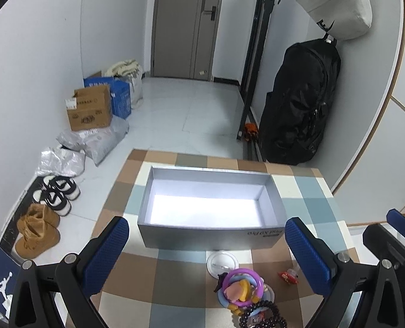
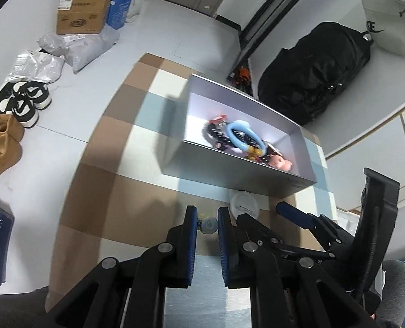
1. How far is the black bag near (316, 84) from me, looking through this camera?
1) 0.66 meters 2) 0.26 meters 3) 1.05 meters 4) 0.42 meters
4
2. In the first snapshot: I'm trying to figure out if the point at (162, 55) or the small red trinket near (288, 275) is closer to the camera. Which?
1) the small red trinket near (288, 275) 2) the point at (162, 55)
1
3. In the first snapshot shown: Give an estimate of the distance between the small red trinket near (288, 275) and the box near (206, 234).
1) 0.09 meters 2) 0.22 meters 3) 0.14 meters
3
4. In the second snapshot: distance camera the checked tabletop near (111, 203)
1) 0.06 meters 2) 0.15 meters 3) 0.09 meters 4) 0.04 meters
2
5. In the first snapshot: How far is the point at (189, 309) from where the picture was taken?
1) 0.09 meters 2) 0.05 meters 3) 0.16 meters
3
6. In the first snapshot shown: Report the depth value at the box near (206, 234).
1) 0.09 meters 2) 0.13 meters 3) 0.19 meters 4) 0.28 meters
3
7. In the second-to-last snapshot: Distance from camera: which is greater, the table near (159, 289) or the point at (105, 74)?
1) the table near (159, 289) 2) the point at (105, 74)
2
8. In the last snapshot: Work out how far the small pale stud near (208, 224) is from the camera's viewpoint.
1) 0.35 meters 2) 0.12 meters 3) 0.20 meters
2
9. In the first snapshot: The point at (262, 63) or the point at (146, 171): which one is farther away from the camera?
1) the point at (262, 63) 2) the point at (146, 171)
1
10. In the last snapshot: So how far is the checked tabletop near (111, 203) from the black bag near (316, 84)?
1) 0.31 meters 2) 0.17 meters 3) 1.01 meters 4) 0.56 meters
4
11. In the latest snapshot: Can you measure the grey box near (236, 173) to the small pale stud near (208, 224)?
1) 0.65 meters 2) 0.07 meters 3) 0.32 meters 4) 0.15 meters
2
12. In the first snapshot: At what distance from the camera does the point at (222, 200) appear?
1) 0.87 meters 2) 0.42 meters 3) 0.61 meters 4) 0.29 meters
4
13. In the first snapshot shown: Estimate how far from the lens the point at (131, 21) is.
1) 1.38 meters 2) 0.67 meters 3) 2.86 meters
1
